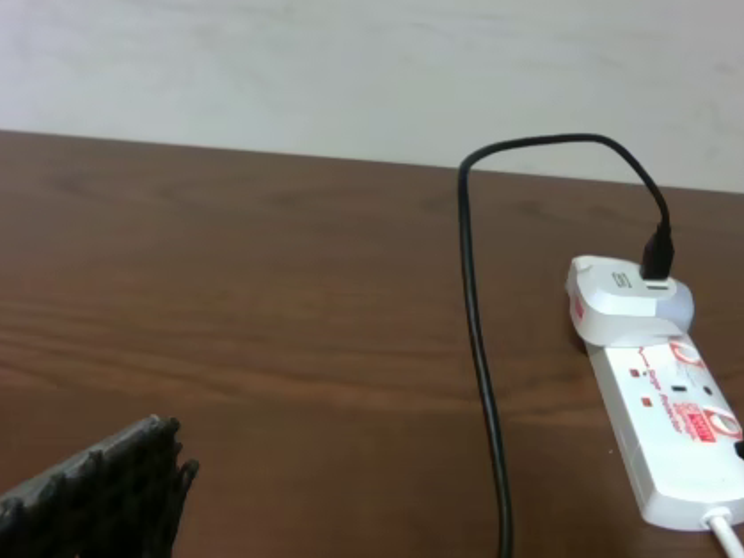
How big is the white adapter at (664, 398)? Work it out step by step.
Real span ~ 15.7 cm
Edges: (616, 260), (710, 526)
Span in the image = sqrt((710 - 616)**2 + (526 - 260)**2) = 282 px
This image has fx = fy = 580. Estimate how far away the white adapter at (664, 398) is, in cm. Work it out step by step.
Depth = focal length * real span / span in the image = 580 * 15.7 / 282 = 32.3 cm
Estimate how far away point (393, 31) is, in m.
0.55
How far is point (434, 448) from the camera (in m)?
0.30
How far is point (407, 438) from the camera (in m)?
0.31
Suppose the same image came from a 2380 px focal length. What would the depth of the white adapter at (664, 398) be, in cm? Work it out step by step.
Depth = focal length * real span / span in the image = 2380 * 15.7 / 282 = 132.5 cm
